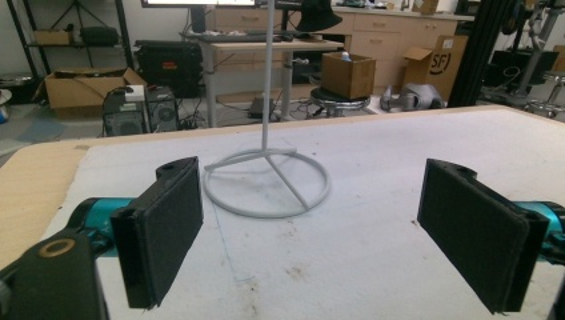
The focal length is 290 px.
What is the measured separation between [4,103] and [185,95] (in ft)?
4.55

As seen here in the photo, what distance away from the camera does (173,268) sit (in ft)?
0.25

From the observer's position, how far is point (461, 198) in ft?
0.27

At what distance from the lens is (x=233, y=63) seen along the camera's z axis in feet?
7.81

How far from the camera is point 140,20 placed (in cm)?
257.6

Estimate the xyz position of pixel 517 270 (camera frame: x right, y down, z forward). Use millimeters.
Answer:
(53, 25, 65)

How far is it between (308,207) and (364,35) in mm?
2798

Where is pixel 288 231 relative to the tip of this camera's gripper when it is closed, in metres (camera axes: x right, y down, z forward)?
(-0.005, 0.054, 0.137)

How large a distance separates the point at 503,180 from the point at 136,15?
300.3 centimetres

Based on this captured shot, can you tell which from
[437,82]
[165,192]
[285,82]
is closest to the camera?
[165,192]

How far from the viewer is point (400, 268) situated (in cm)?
21.9

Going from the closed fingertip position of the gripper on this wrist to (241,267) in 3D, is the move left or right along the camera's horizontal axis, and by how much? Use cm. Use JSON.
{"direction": "left", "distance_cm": 4.0}

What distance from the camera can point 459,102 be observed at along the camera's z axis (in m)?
1.55

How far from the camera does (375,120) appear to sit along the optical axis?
0.52 m

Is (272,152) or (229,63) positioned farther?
(229,63)

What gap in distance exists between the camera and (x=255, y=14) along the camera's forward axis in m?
2.34

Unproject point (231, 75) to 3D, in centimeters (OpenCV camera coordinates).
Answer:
(-33.5, -55.2, 188.1)

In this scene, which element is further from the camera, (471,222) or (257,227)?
(257,227)

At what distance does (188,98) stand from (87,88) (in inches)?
30.86

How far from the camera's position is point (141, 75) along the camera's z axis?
2.49 meters

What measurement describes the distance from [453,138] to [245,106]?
2.25 metres

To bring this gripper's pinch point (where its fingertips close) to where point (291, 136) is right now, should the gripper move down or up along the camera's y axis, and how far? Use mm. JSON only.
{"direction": "up", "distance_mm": 43}

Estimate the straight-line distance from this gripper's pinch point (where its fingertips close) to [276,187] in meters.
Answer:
0.20

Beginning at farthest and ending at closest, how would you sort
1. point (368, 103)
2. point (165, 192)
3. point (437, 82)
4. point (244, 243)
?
point (437, 82) → point (368, 103) → point (244, 243) → point (165, 192)

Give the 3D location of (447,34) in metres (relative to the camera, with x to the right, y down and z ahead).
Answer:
(1.669, -1.281, 2.915)

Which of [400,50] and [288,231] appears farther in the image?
[400,50]

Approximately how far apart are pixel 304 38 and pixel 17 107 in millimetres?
2335
